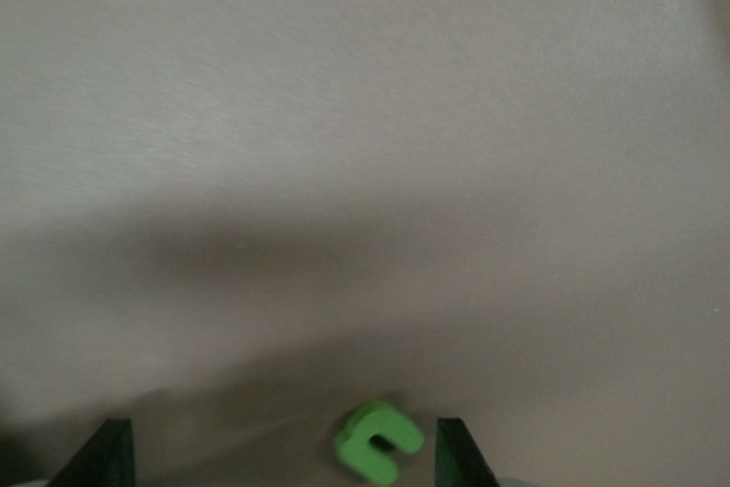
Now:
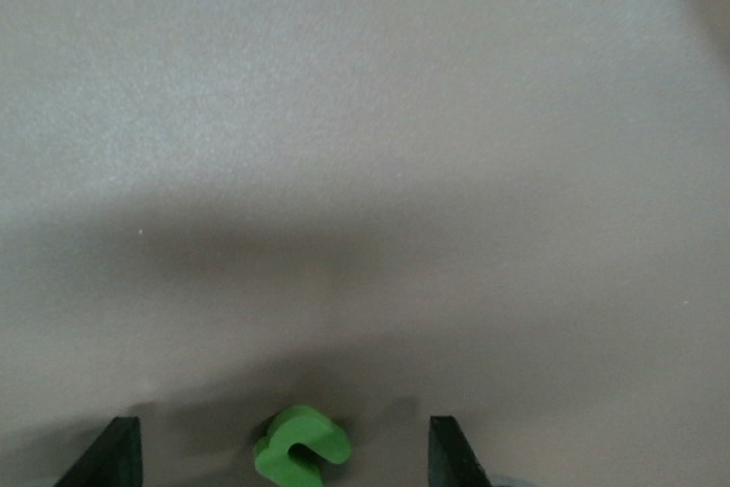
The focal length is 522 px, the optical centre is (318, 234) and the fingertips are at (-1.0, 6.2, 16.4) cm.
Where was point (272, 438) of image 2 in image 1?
[355, 429]
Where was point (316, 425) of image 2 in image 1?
[392, 418]
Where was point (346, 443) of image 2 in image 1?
[419, 434]
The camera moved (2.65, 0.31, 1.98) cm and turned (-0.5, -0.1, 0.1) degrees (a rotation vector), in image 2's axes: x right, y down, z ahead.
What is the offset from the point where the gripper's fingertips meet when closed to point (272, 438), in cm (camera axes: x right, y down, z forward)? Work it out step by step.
In image 1: (355, 429)
Lens distortion: small
Corrected for the turn = (355, 429) rotated by (0.5, 0.1, -0.1) degrees = (356, 424)
Parallax in x = 356 − 272 = 84 px
Pixels from centre = 356 − 318 = 38 px
Depth = (focal length × move right − pixels from centre × move ahead) ÷ parallax = (522 × 2.65 − 38 × 1.98) ÷ 84 = (1383.3 − 75.24) ÷ 84 = 1308.06 ÷ 84 = 15.6 cm
Right of the camera = (x − centre x) × depth ÷ focal length = (272 − 318) × 15.6 ÷ 522 = -1.4 cm
Down from the camera = (y − centre y) × depth ÷ focal length = (438 − 234) × 15.6 ÷ 522 = 6.1 cm
Offset = (right, down, depth) − fingertips = (-1.4, 6.1, 15.6) − (-1.0, 6.2, 16.4) = (-0.4, -0.1, -0.8) cm
Is that point where the fingertips would close? yes
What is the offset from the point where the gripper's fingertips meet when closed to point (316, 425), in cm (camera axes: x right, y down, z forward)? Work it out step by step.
In image 1: (392, 418)
Lens distortion: small
Corrected for the turn = (392, 418) rotated by (0.5, 0.1, -0.1) degrees = (393, 413)
Parallax in x = 393 − 316 = 77 px
Pixels from centre = 393 − 318 = 75 px
Depth = (focal length × move right − pixels from centre × move ahead) ÷ parallax = (522 × 2.65 − 75 × 1.98) ÷ 77 = (1383.3 − 148.5) ÷ 77 = 1234.8 ÷ 77 = 16.0 cm
Right of the camera = (x − centre x) × depth ÷ focal length = (316 − 318) × 16.0 ÷ 522 = -0.1 cm
Down from the camera = (y − centre y) × depth ÷ focal length = (425 − 234) × 16.0 ÷ 522 = 5.9 cm
Offset = (right, down, depth) − fingertips = (-0.1, 5.9, 16.0) − (-1.0, 6.2, 16.4) = (0.9, -0.3, -0.4) cm
Is that point where the fingertips would close? yes
